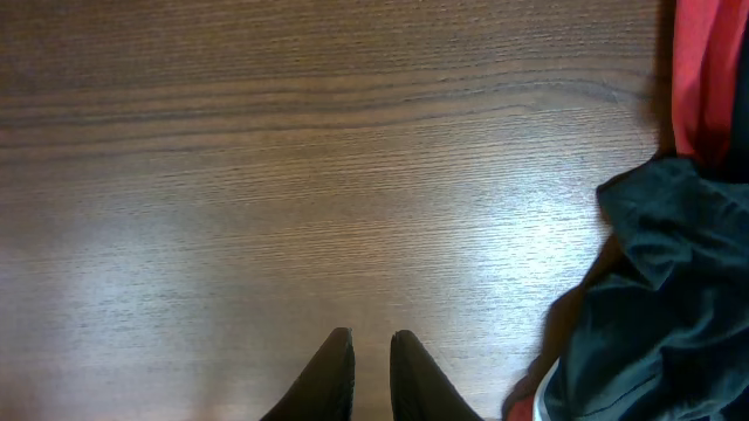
[request] What is the lateral distance, with direction, from the gripper tips to the black cloth located at (653, 360)? No need to be exact.
[reply] 185 millimeters right
[request] What distance lies between the red garment located at (710, 19) and the tips of the gripper? No need to be exact.
[reply] approx. 228 millimeters
[request] How far should the end effector advance along its axis to be level with the black cloth located at (653, 360)? No need to be exact.
[reply] approx. 113 millimeters
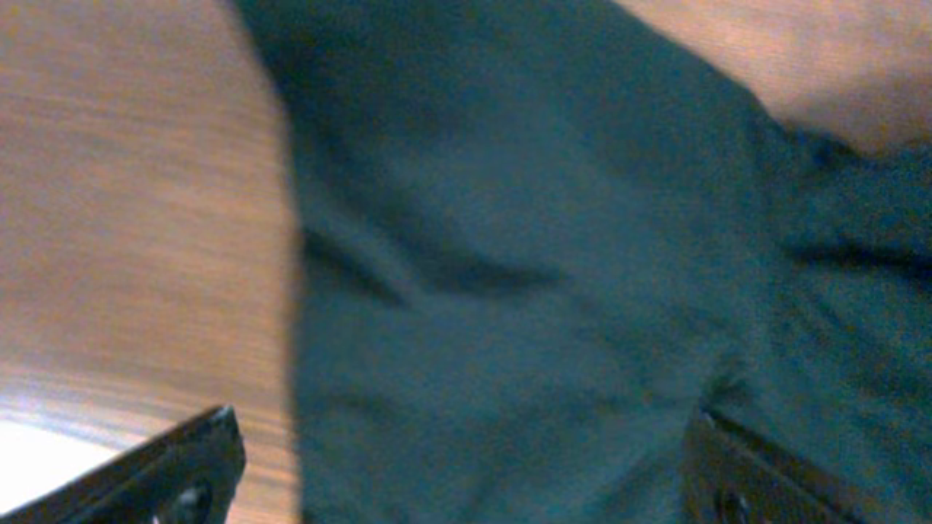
[request] What is the lateral distance, with direction, from the gripper tips to the black cloth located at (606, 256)? No need to be exact.
[reply] 82 millimeters right
[request] How far should the end effector advance along its axis to be level with the black cloth? No need to be exact.
[reply] approx. 176 millimeters
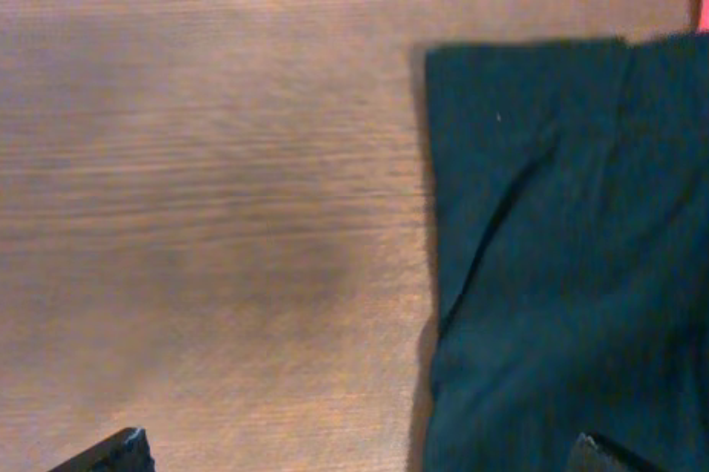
[request] What is the lateral distance, with direction, from the gripper tips to the black cloth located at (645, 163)? No need to be exact.
[reply] 115 millimeters right
[request] How far should the end effector advance along its axis to be level with the black cloth? No need to be exact.
[reply] approx. 130 millimeters
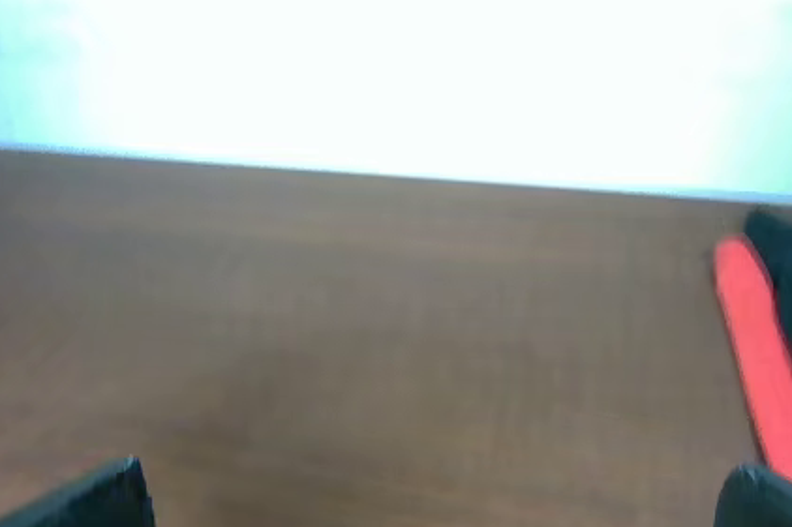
[request] What is the lateral distance, with direction, from the gripper tips to the red garment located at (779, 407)? No need to be exact.
[reply] 235 millimeters right
[request] How far should the end effector advance along its axis to be level with the red garment? No need to be exact.
[reply] approx. 267 millimeters
